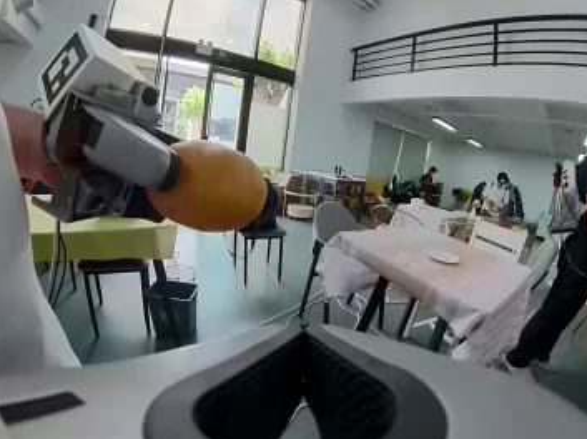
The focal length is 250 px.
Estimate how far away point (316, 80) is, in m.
4.87
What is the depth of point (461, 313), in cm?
64.6
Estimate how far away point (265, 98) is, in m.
4.66
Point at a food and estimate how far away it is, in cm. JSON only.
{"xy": [210, 185], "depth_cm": 14.3}
